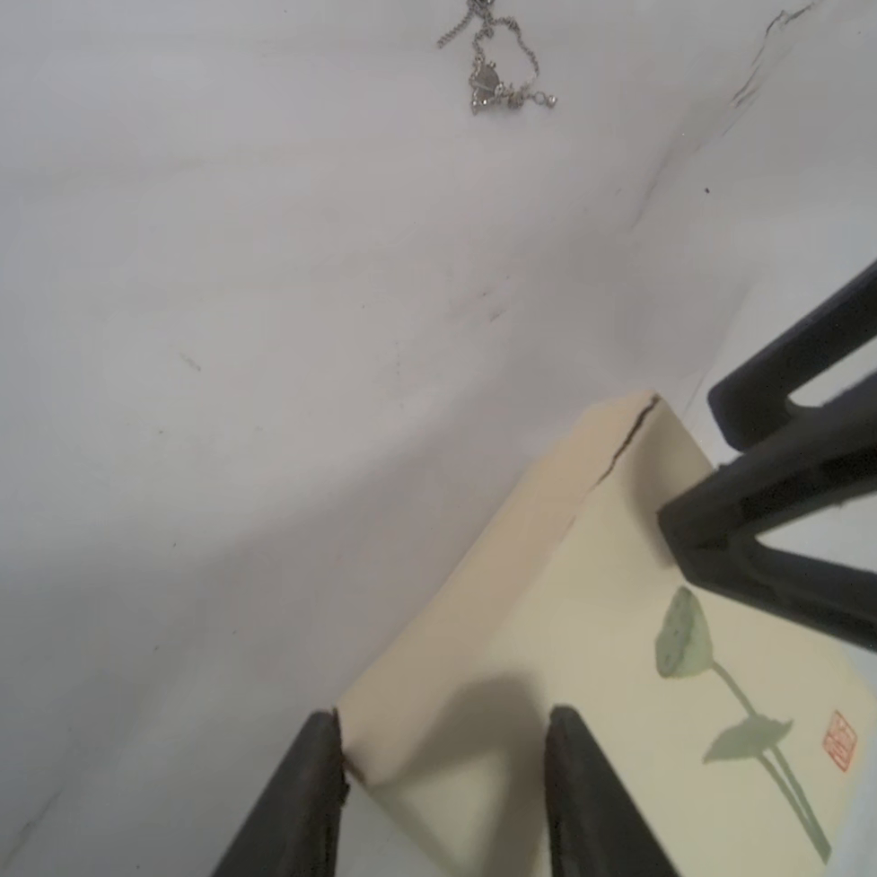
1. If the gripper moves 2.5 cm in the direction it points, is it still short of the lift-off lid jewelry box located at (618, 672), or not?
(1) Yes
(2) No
2
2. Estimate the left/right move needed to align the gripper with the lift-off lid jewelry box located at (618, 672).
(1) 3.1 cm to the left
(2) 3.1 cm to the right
2
